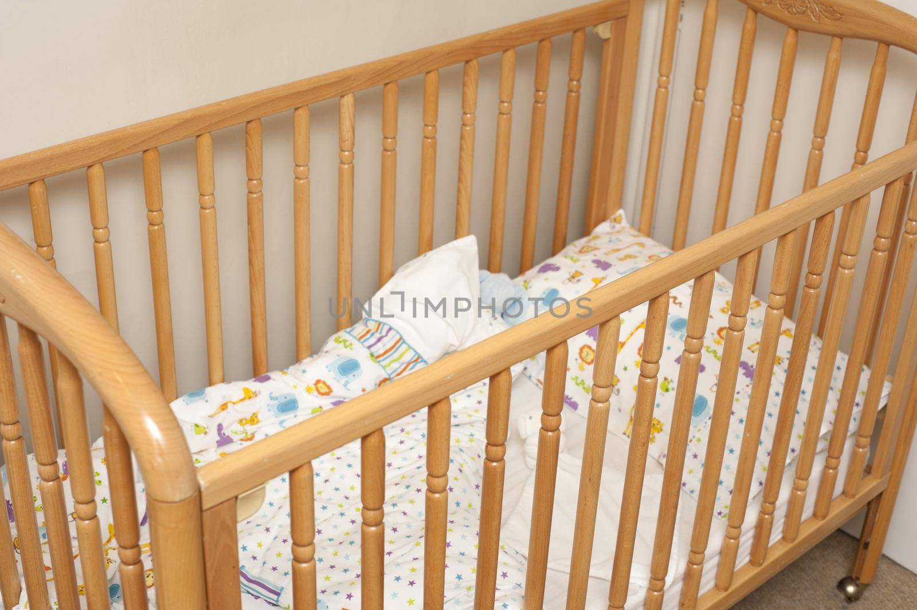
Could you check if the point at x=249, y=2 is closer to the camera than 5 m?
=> Yes.
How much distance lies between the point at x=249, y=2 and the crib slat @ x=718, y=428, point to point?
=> Approx. 0.95 m.
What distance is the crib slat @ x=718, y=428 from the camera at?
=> Approx. 2.15 m.
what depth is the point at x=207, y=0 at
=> Approx. 2.32 m.
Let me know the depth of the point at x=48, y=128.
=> Approx. 2.22 m.
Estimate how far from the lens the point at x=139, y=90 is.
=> Approx. 2.29 m.
